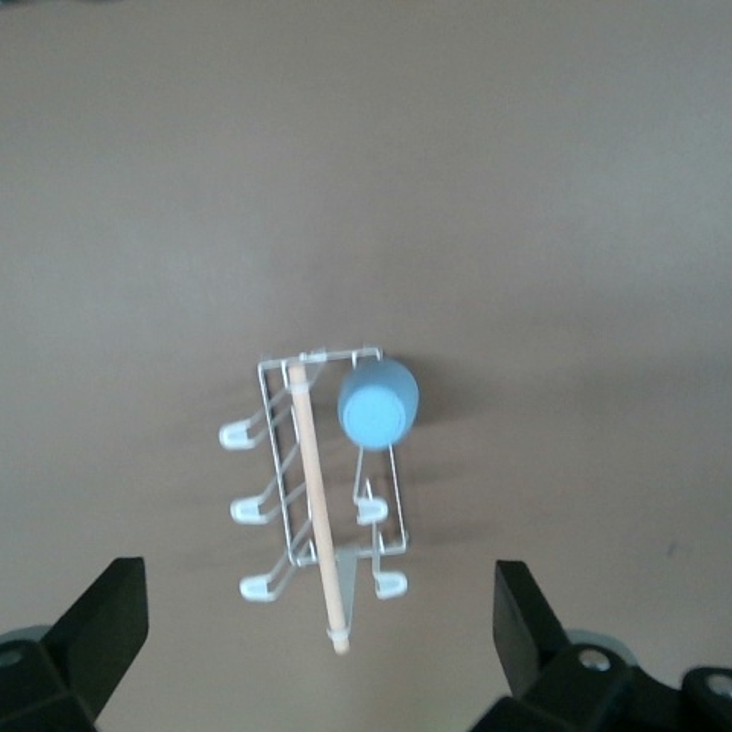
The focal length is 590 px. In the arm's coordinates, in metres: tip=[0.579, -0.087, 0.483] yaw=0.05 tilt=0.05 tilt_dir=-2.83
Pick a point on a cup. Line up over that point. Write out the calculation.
Cup: pixel (378, 398)
Going straight down, the gripper lands at: (364, 407)
Gap right in the picture: about 0.012 m
Gap up in the picture: about 0.007 m
Picture right, in the arm's axes = (cos(yaw), sin(yaw)) = (cos(0.05), sin(0.05)) = (0.999, 0.050)
Picture up, in the arm's axes = (-sin(yaw), cos(yaw)) = (-0.050, 0.999)
Move = gap right * picture right + gap up * picture up = 0.012 * (0.999, 0.050) + 0.007 * (-0.050, 0.999) = (0.012, 0.008) m
Target = tip + move = (0.579, -0.087) + (0.012, 0.008) = (0.591, -0.079) m
Distance to move = sqrt(0.012^2 + 0.008^2) = 0.014 m
Already lined up (within 0.02 m)? 0.014 < 0.02, so yes
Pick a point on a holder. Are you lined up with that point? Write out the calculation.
Holder: pixel (316, 487)
Going straight down, the gripper lands at: (364, 407)
Gap right in the picture: about -0.039 m
Gap up in the picture: about -0.063 m
Picture right, in the arm's axes = (cos(yaw), sin(yaw)) = (cos(0.05), sin(0.05)) = (0.999, 0.050)
Picture up, in the arm's axes = (-sin(yaw), cos(yaw)) = (-0.050, 0.999)
Move = gap right * picture right + gap up * picture up = -0.039 * (0.999, 0.050) + (-0.063) * (-0.050, 0.999) = (-0.036, -0.065) m
Target = tip + move = (0.579, -0.087) + (-0.036, -0.065) = (0.543, -0.152) m
Distance to move = sqrt((-0.036)^2 + (-0.065)^2) = 0.074 m
Lined up (within 0.02 m)? 0.074 >= 0.02, so no
